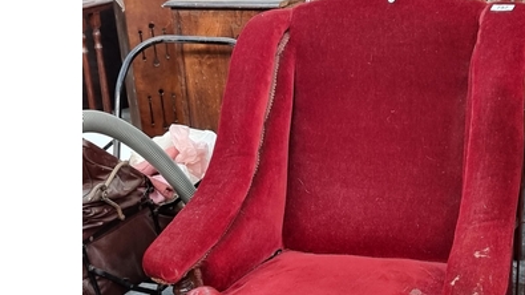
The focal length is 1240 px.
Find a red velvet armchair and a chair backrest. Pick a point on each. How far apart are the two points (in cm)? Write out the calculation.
Red velvet armchair: pixel (347, 241), depth ≈ 236.3 cm
Chair backrest: pixel (390, 117), depth ≈ 228.8 cm
Offset in the image plane ≈ 24.0 cm
Depth offset = 236.3 − 228.8 = 7.5 cm
Total distance = √(offset in the image plane² + depth offset²) = √(24.0² + 7.5²) = 25.1 cm
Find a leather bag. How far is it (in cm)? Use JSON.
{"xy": [113, 226], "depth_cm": 254.1}
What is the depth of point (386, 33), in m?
2.27
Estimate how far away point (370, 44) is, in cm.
227.9
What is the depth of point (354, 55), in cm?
229.1
